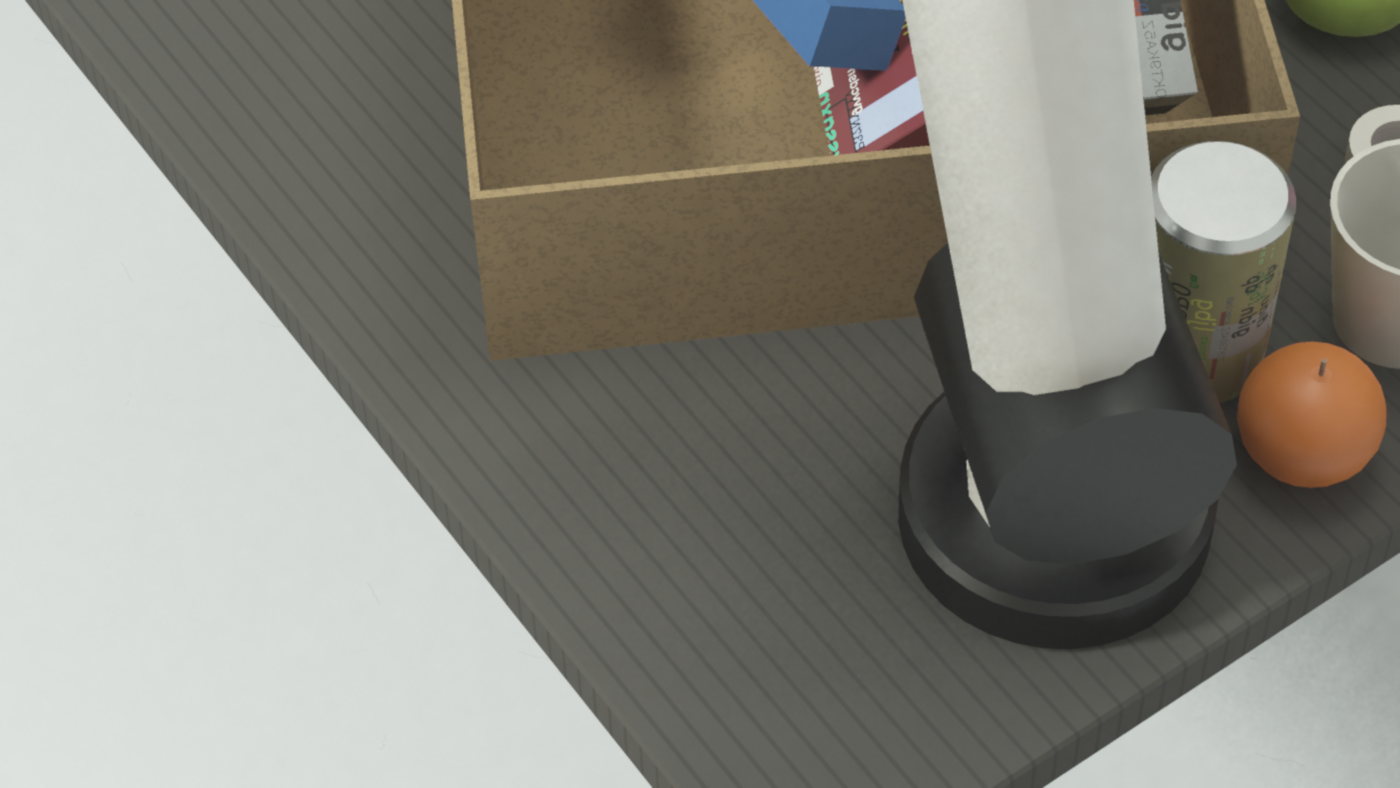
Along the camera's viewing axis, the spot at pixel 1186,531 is 1.38 metres out.
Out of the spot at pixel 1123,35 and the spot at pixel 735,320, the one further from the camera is the spot at pixel 735,320.
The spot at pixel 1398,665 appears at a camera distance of 2.26 metres.
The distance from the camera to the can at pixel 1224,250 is 1.37 metres.
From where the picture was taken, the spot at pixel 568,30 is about 1.61 metres away.
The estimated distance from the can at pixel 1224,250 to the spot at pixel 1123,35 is 0.26 metres.
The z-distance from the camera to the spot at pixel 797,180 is 1.41 metres.
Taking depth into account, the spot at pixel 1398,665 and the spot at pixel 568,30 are 0.95 metres apart.
